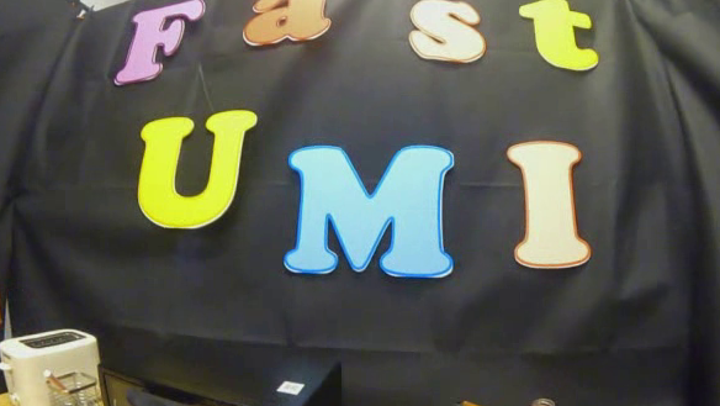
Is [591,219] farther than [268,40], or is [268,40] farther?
[268,40]

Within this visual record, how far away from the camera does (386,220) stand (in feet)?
2.540

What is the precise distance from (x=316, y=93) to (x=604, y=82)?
2.281 feet

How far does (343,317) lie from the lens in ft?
2.434

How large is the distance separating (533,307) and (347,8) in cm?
91.5

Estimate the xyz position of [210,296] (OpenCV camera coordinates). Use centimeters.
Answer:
(-32.6, 22.6, 79.5)

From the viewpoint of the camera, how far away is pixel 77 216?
34.07 inches

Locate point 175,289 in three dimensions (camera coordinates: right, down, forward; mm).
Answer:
(-419, 214, 810)

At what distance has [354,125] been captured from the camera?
836 millimetres

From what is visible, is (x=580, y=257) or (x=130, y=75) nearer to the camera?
(x=580, y=257)

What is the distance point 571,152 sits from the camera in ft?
2.500

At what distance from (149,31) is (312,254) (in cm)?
89.8

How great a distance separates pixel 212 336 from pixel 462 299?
53.7 cm

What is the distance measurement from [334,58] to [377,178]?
1.170ft

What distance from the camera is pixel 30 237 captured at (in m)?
0.864

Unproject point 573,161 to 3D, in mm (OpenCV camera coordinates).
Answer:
(454, -113, 756)

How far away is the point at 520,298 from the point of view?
702mm

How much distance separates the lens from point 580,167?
75.3 cm

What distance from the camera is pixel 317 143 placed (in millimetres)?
836

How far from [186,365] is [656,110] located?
114.7 cm
